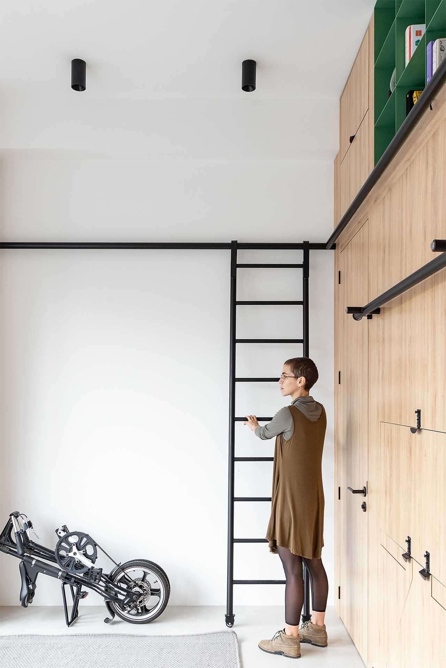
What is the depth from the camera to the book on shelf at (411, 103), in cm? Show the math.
Edges: (422, 89), (406, 116)
Physical size across the line of sight ≈ 11.6 cm
Size in pixels = √((422 − 406)² + (116 − 89)²) = 31 px
Focal length ≈ 550 px
Depth = focal length × physical size ÷ size in pixels = 550 × 11.6 ÷ 31 = 205.8 cm
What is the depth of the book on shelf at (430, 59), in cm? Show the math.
Edges: (430, 41), (429, 81)
Physical size across the line of sight ≈ 13.4 cm
Size in pixels = √((430 − 429)² + (81 − 41)²) = 40 px
Depth = focal length × physical size ÷ size in pixels = 550 × 13.4 ÷ 40 = 184.2 cm
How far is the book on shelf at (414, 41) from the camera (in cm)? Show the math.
Edges: (425, 25), (405, 64)
Physical size across the line of sight ≈ 16.5 cm
Size in pixels = √((425 − 405)² + (64 − 25)²) = 44 px
Depth = focal length × physical size ÷ size in pixels = 550 × 16.5 ÷ 44 = 206.2 cm
